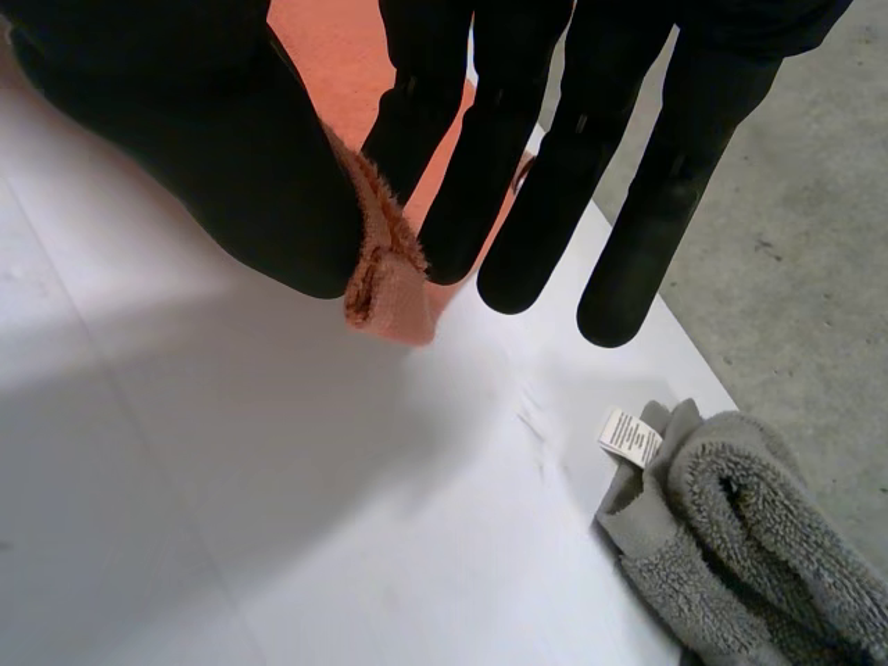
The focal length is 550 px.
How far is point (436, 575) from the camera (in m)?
0.170
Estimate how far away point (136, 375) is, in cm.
13.8
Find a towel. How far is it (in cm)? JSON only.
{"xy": [723, 537], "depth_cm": 21.9}
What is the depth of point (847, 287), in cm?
49.6
